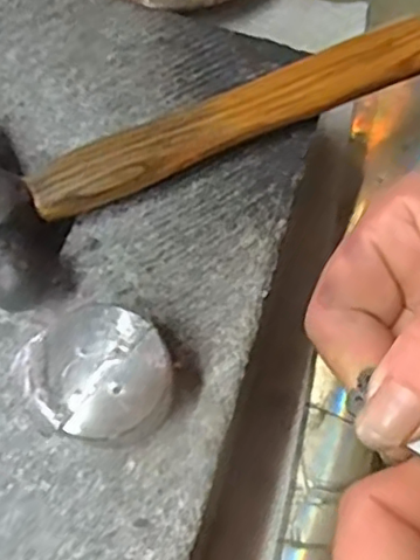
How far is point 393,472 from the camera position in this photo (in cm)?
16.3

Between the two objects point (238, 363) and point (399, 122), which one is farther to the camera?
point (399, 122)

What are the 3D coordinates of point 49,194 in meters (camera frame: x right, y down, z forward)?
(-0.044, -0.024, 0.200)

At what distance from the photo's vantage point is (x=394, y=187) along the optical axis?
0.189 m

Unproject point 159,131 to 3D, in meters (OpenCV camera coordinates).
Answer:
(-0.014, -0.043, 0.205)

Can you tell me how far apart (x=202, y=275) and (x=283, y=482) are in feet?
0.269

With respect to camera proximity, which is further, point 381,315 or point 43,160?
point 43,160

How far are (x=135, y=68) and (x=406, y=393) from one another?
0.139 m

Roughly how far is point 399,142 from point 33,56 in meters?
0.143

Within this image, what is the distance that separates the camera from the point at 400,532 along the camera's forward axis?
0.152 meters

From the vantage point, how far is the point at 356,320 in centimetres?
18.2

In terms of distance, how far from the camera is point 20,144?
0.224 metres

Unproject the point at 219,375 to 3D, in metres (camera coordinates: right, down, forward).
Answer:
(0.003, 0.027, 0.196)

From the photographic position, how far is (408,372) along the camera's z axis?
158 mm

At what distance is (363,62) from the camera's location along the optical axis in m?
0.213

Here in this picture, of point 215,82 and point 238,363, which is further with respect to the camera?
point 215,82

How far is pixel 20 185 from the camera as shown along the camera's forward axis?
0.651 feet

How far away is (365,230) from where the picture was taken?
0.614ft

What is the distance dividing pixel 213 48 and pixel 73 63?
46 millimetres

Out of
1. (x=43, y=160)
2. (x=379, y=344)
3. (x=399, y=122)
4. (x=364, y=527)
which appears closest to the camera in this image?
(x=364, y=527)

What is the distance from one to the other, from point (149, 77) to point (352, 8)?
0.394ft

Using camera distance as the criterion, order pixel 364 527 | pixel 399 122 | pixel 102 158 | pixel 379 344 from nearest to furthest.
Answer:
1. pixel 364 527
2. pixel 379 344
3. pixel 102 158
4. pixel 399 122

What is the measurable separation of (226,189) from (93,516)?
3.97 inches
